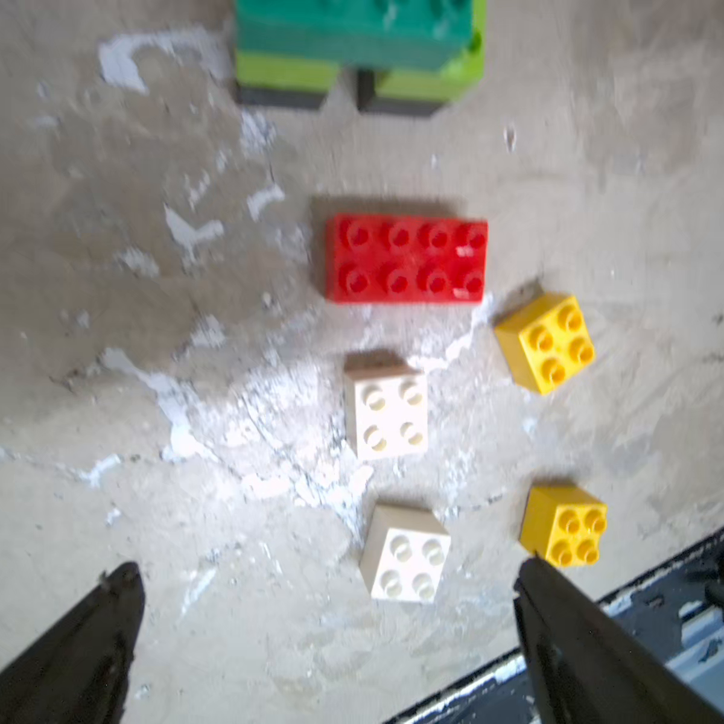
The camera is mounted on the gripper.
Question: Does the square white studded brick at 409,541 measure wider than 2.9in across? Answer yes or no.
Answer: no

